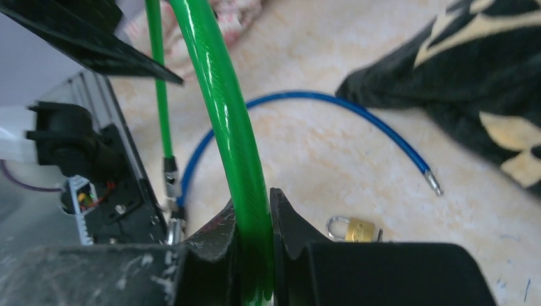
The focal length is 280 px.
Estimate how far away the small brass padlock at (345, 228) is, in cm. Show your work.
True size ≈ 6.1 cm
Edge pixels: (326, 226), (374, 232)
Apparent size = √((374 − 326)² + (232 − 226)²) = 48 px
Depth = focal length × true size / apparent size = 280 × 6.1 / 48 = 35.6 cm
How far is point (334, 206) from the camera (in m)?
0.378
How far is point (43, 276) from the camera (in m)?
0.031
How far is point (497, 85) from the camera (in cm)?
28.5
